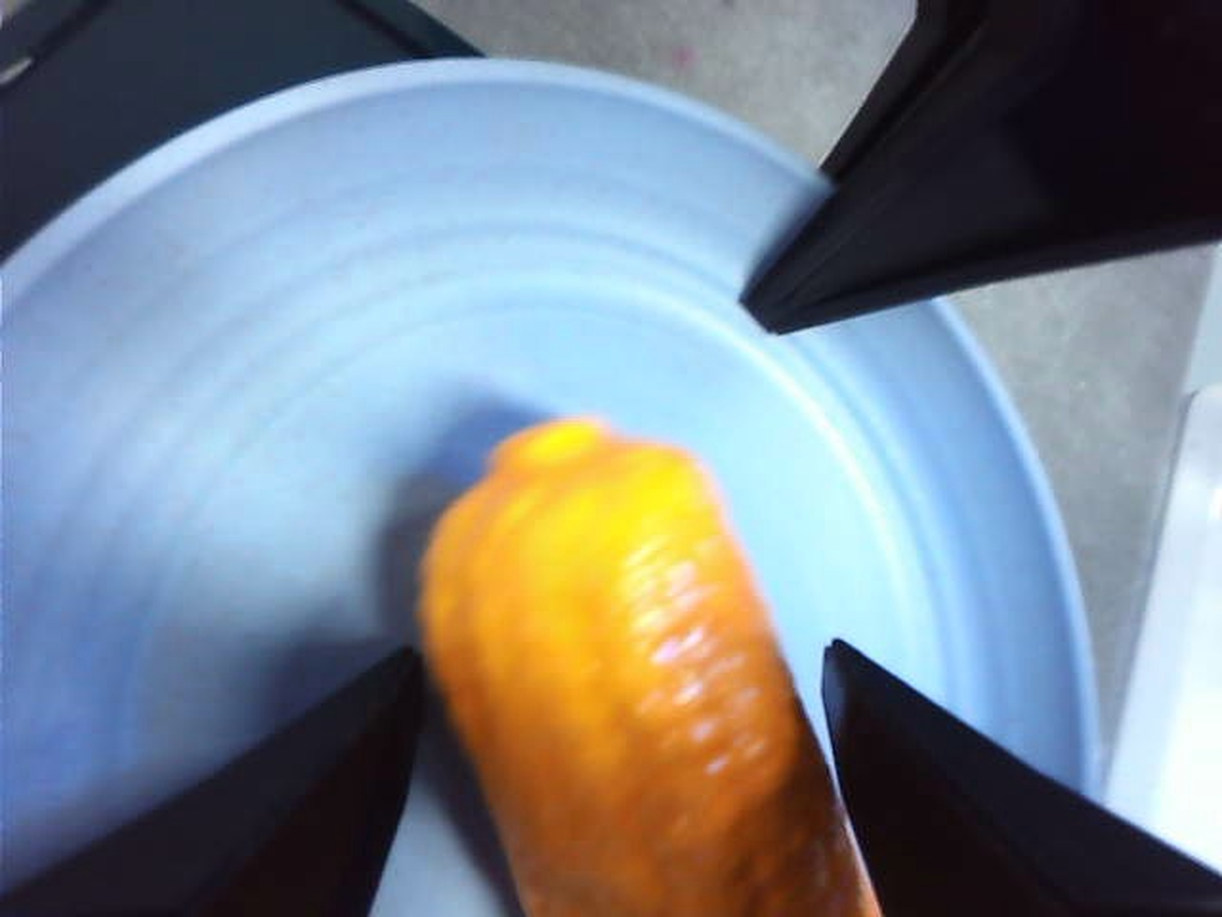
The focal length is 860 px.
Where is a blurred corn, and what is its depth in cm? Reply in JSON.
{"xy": [613, 671], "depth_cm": 10.0}
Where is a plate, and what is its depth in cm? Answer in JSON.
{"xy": [230, 346], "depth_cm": 12.6}
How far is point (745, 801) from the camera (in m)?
0.10
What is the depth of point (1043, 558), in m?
0.18
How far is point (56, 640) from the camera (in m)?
0.11
